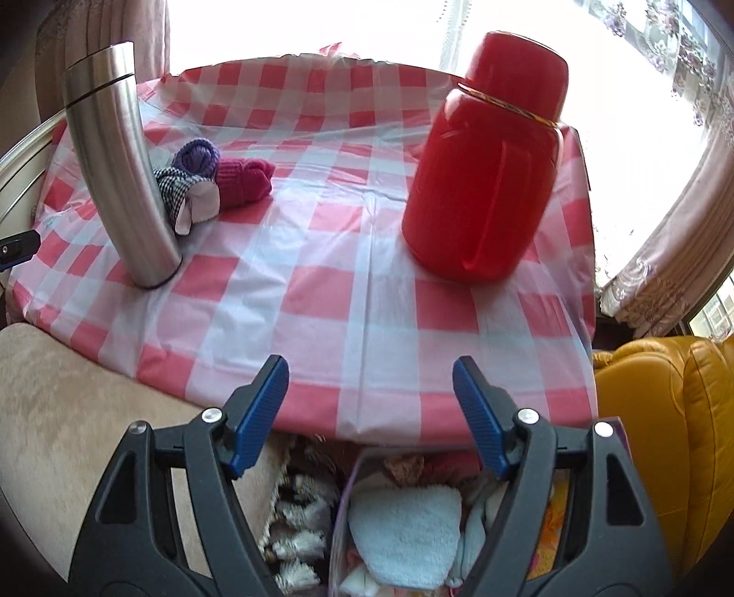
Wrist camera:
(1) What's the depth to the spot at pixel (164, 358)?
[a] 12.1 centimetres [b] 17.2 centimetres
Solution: [b]
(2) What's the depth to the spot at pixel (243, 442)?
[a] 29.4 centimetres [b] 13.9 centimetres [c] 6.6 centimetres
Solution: [c]
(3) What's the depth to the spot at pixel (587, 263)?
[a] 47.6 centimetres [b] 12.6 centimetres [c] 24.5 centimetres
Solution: [c]
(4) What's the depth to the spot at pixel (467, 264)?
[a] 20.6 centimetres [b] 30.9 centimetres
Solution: [a]
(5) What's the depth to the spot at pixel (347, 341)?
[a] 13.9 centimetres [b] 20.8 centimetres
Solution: [b]
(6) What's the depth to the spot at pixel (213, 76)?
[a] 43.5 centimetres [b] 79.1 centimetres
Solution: [a]
